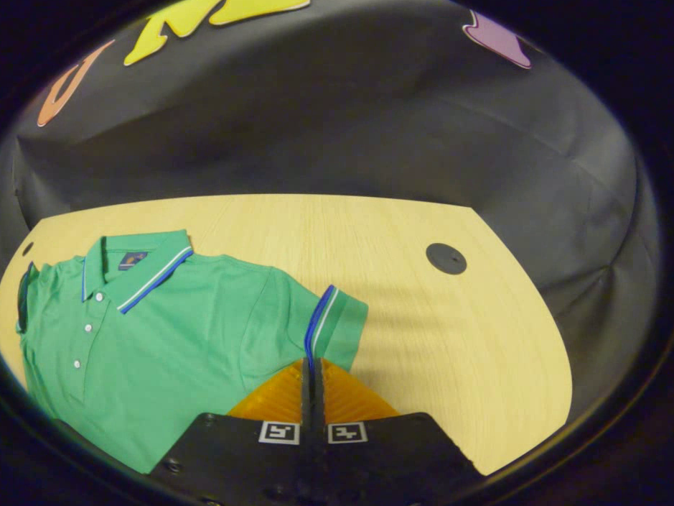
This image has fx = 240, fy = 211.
distance between the surface at 506,267 and the wooden table at 426,340: 21.5 centimetres.
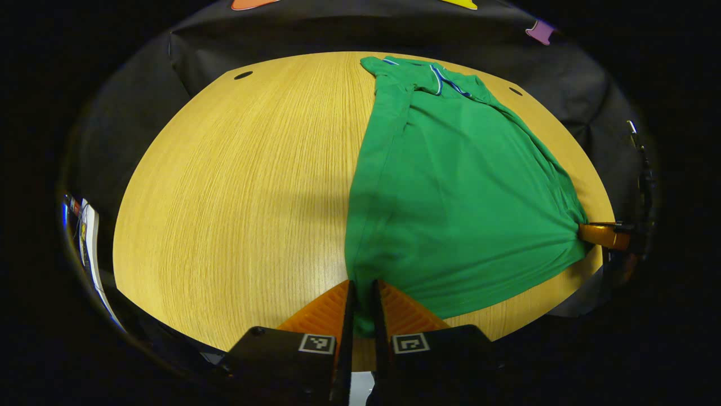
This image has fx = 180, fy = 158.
distance between the table at 236,186 and the green polo shirt at 450,186: 21.4 centimetres.
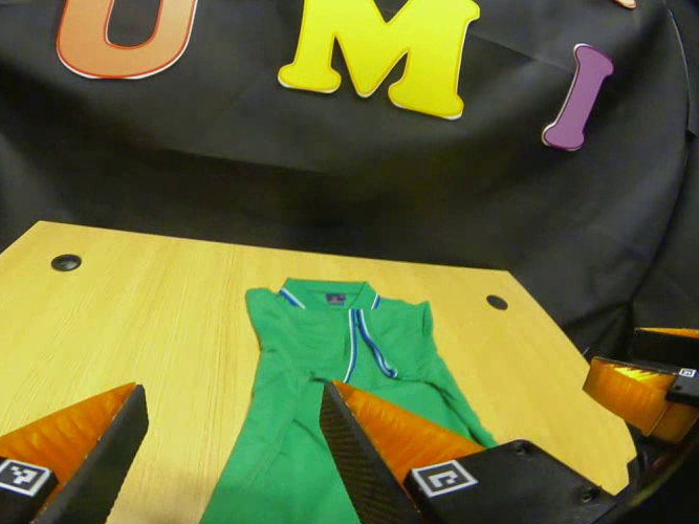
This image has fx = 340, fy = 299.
distance between the surface at 17,408 and the shirt at 310,444: 31.6 centimetres.
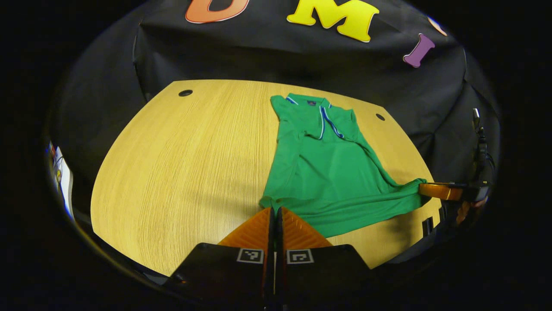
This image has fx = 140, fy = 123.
distance between the polo shirt at 332,172 and the wooden table at 181,172: 30.0 centimetres.
